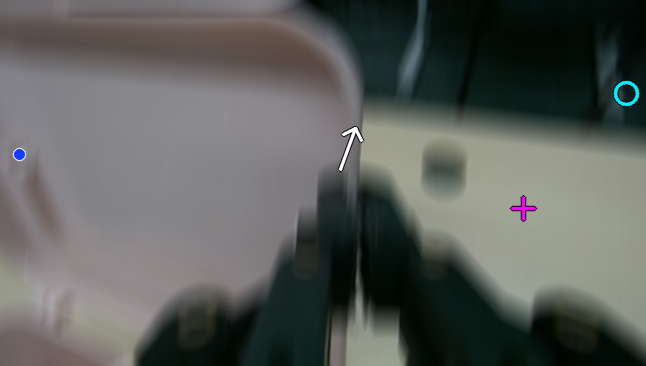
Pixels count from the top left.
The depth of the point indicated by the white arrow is 4 inches.
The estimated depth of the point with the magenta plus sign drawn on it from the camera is 13 inches.
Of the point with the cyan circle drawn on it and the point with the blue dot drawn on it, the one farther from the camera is the point with the cyan circle drawn on it.
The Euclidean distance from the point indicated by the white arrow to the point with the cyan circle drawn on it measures 65 inches.
